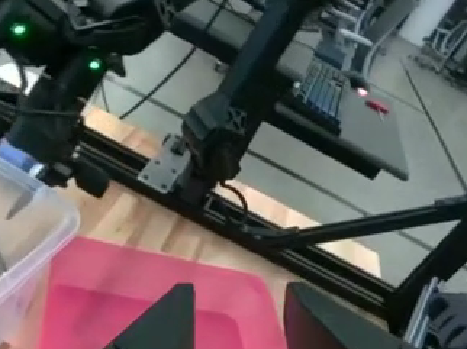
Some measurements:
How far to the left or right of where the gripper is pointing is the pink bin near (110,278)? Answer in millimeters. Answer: 112 millimeters to the left.
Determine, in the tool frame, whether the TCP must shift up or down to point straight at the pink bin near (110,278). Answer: Down.
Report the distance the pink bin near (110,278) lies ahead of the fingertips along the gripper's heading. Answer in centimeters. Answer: Approx. 37.9 centimeters.
